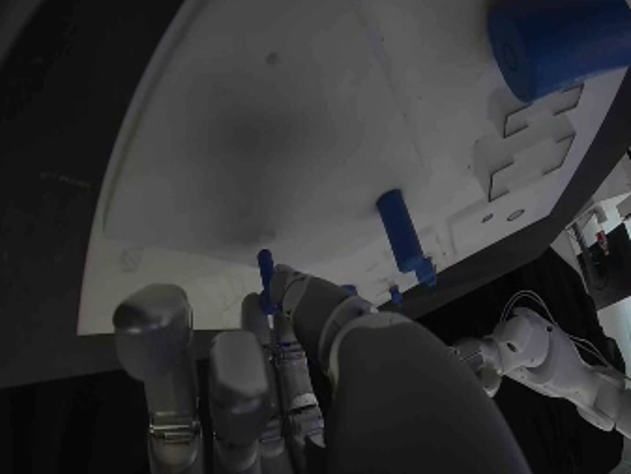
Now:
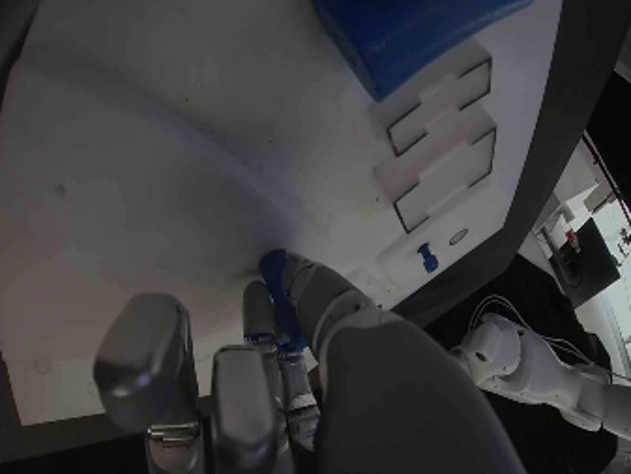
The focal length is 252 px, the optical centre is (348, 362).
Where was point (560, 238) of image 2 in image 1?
[590, 238]
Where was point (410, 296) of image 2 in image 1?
[458, 264]
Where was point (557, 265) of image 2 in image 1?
[584, 263]
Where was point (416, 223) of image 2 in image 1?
[498, 195]
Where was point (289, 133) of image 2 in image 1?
[436, 94]
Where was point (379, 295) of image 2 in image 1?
[438, 255]
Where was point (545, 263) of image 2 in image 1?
[574, 259]
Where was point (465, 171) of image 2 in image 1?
[544, 161]
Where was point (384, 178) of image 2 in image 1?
[486, 151]
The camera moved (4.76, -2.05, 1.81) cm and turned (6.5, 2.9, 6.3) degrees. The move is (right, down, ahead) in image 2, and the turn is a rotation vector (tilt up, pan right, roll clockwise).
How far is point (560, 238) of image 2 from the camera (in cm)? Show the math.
Same point in image 1: (590, 238)
Lens distortion: too large to triangulate
Depth: about 119.2 cm
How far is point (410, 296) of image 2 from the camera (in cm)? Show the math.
Same point in image 1: (458, 264)
Lens distortion: too large to triangulate
Depth: about 36.8 cm
